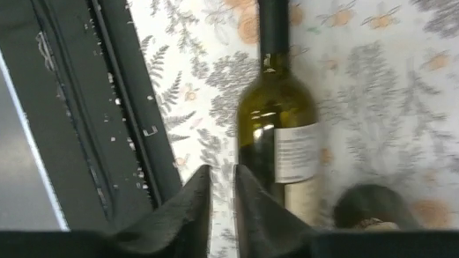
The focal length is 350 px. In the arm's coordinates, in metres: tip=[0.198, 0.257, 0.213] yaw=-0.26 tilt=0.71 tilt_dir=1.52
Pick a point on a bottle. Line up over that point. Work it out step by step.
Bottle: at (278, 136)
Where the gripper would land: (253, 123)
Gap right in the image ≈ 0.021 m
Gap up in the image ≈ -0.009 m
Image right, in the arm's axes = (cos(yaw), sin(yaw)) = (cos(-0.26), sin(-0.26)) = (0.966, -0.257)
Image up, in the arm's axes = (-sin(yaw), cos(yaw)) = (0.257, 0.966)
Move = gap right × image right + gap up × image up = 0.021 × (0.966, -0.257) + (-0.009) × (0.257, 0.966) = (0.018, -0.014) m
Goal = tip + move = (0.198, 0.257) + (0.018, -0.014) = (0.216, 0.243) m
Distance to move = √(0.018² + (-0.014)²) = 0.023 m
Lined up before the move (within 0.02 m)? 0.023 ≥ 0.02, so no
